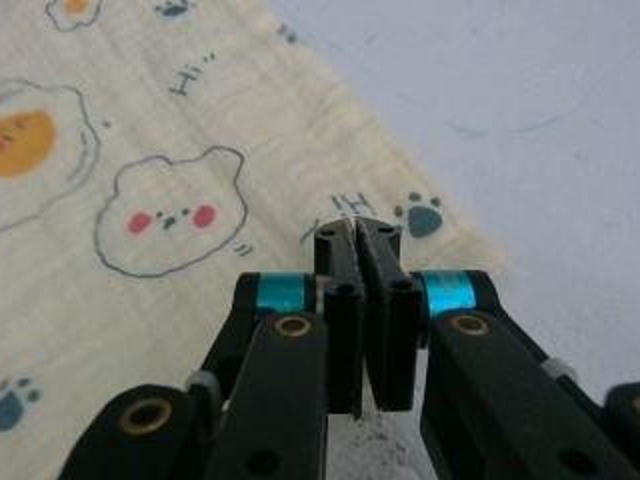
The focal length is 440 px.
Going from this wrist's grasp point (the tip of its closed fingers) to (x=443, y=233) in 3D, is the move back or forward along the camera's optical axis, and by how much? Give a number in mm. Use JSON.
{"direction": "forward", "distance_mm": 21}

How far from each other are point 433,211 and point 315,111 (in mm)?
58

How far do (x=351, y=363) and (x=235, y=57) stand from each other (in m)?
0.143

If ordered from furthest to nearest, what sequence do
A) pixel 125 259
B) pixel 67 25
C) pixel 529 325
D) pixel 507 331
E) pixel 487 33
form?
pixel 67 25 > pixel 487 33 > pixel 125 259 > pixel 529 325 > pixel 507 331

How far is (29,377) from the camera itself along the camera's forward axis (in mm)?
125

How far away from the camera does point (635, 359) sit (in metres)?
0.112

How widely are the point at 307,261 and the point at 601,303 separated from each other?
0.081 meters

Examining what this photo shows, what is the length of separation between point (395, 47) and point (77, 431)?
169mm

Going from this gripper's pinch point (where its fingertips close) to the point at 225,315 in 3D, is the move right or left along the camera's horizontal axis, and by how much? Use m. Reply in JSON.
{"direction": "left", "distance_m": 0.033}

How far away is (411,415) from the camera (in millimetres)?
104

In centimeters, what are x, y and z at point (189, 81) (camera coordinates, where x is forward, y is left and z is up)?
(17.3, 5.3, 6.4)

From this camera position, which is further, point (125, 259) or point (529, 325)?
point (125, 259)

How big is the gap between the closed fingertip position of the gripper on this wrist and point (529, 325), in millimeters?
54

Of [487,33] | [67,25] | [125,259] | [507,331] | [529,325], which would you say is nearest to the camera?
[507,331]

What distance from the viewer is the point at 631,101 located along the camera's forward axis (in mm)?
148

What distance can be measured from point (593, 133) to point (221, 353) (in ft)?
0.455

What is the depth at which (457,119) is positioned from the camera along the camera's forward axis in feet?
0.499

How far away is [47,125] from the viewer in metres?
0.170

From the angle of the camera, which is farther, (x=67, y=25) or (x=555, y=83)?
(x=67, y=25)

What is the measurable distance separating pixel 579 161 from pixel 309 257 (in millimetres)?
92

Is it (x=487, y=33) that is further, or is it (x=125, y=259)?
(x=487, y=33)

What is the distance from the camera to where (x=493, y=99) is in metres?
0.154

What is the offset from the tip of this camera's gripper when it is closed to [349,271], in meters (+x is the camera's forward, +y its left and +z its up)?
(-0.027, 0.000, 0.000)

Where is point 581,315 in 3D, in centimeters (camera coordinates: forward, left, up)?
(11.9, -7.0, -2.0)

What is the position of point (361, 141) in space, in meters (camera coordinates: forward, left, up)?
(0.152, -0.014, 0.034)

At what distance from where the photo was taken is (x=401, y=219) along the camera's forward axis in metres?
0.137

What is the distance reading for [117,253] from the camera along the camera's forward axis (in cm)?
14.1
